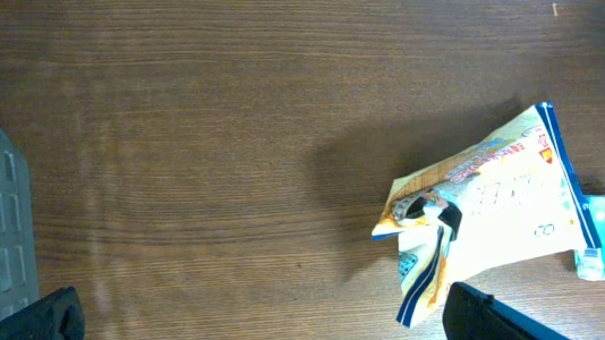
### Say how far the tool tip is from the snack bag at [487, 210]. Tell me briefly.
The straight-line distance between the gripper tips and the snack bag at [487, 210] is 10.7 inches.

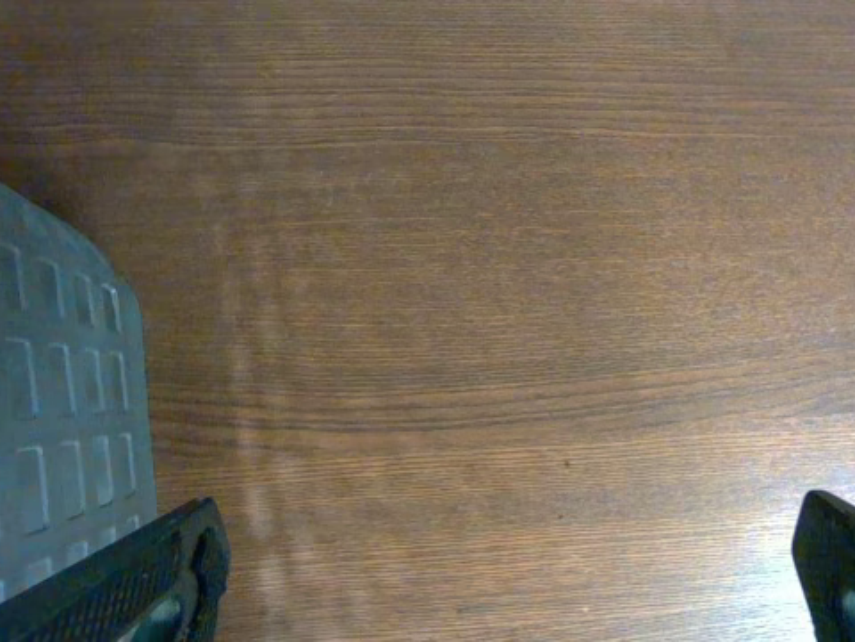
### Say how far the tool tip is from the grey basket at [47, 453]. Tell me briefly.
The straight-line distance between the gripper tips and the grey basket at [47, 453] is 8.3 inches.

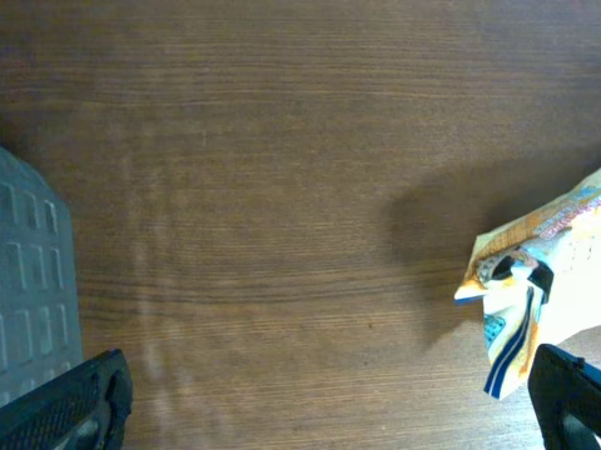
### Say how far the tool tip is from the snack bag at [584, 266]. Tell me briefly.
The straight-line distance between the gripper tips and the snack bag at [584, 266] is 10.8 inches.

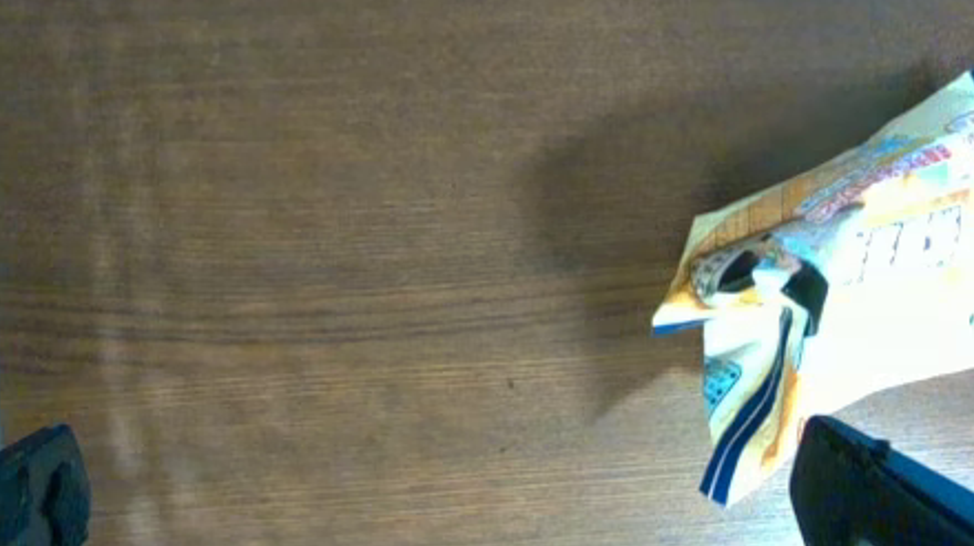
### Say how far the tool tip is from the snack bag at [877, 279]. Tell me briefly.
The straight-line distance between the gripper tips and the snack bag at [877, 279] is 10.7 inches.

